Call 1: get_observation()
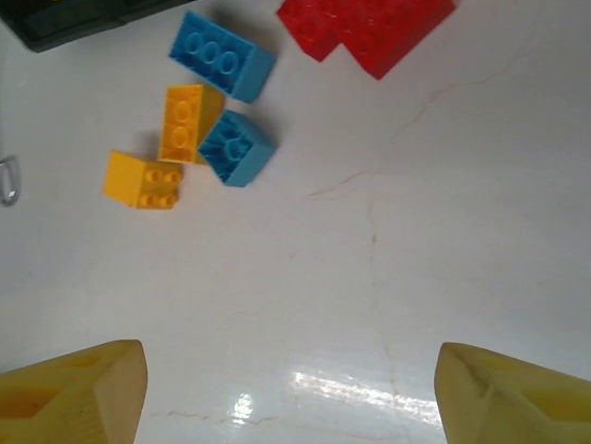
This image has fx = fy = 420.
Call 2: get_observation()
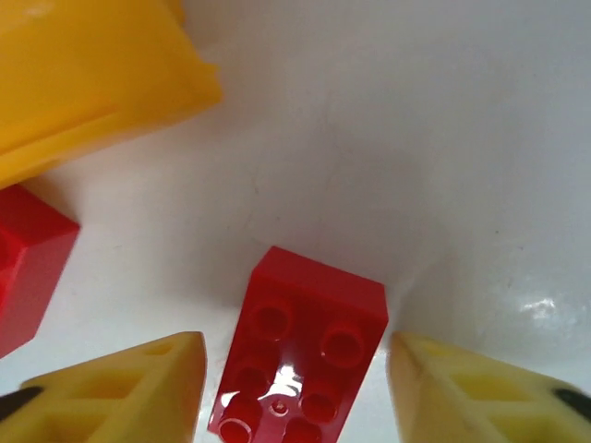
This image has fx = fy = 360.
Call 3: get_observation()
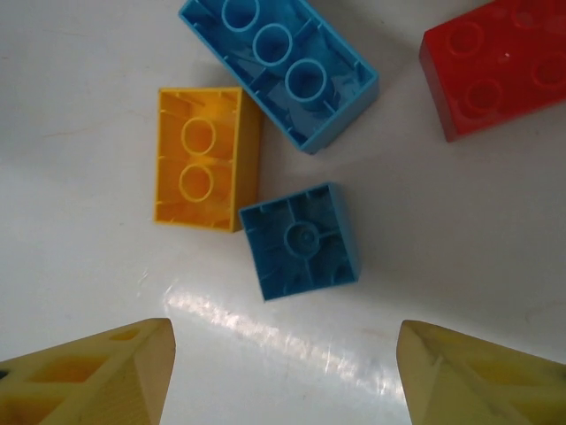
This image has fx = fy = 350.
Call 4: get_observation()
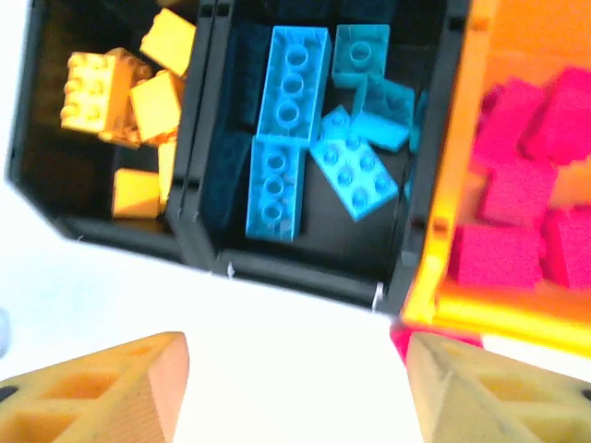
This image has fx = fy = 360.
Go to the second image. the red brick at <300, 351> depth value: 0.083 m.
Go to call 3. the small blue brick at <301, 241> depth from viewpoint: 0.119 m.
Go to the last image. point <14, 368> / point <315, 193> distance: 0.306 m.
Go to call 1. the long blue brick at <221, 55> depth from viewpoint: 0.243 m.
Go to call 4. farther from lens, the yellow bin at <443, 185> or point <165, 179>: Point <165, 179>.
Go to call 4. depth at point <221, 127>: 0.196 m.
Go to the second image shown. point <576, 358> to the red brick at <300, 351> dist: 0.070 m.
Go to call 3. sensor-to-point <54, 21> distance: 0.160 m.
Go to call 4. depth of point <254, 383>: 0.264 m.
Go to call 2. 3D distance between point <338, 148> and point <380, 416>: 0.077 m.
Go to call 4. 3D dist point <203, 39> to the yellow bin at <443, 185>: 0.140 m.
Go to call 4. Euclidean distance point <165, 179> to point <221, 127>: 0.070 m.
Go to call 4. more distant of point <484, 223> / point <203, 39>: Point <484, 223>.
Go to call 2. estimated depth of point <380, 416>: 0.104 m.
